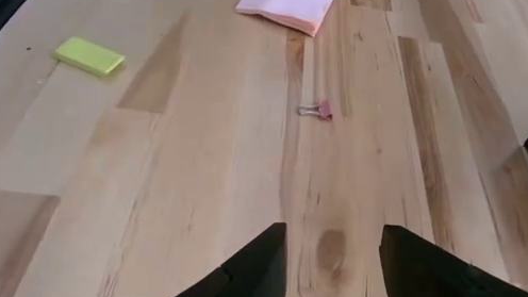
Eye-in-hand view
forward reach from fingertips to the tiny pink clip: 0.163 m
